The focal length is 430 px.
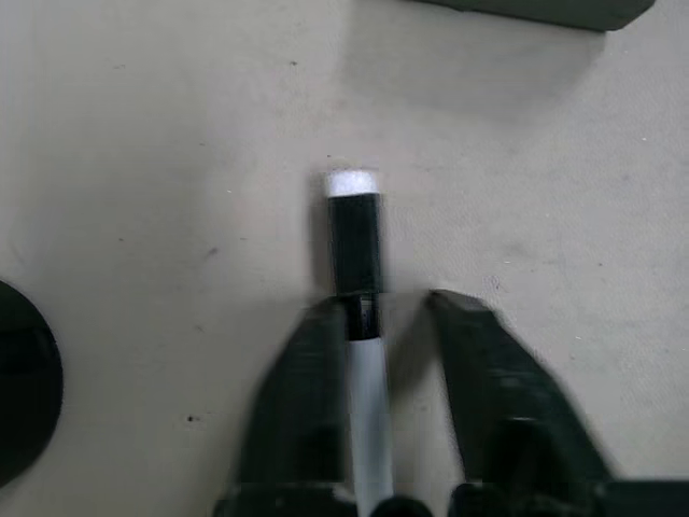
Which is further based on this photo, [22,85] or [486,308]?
[22,85]

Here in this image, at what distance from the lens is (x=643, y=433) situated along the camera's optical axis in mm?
107

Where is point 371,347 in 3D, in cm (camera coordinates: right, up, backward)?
(0.6, -1.9, -9.7)

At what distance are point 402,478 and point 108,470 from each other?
3.04 inches

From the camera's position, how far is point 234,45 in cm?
10.7

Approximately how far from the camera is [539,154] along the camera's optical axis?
10.4 centimetres

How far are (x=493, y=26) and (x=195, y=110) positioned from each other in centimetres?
7.7

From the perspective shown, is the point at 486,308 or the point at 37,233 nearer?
the point at 486,308

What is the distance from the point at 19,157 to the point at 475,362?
123mm

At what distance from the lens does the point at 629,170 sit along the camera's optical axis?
104mm

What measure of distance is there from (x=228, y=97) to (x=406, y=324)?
7.3 centimetres

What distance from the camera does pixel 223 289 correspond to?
0.108m

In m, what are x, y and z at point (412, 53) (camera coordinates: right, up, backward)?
(0.016, 0.052, -0.104)

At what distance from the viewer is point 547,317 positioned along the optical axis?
107mm

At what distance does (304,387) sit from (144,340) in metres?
0.063

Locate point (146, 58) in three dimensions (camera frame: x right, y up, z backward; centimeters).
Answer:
(-5.1, 5.3, -10.8)

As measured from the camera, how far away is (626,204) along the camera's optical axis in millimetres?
105

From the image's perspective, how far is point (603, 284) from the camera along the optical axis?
10.6cm

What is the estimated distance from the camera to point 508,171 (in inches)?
4.12

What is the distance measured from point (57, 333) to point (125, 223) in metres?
0.035
